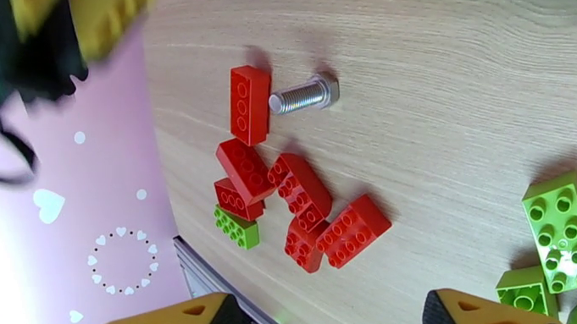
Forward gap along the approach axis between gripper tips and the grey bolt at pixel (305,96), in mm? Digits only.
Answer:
165
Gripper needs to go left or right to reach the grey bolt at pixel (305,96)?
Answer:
left
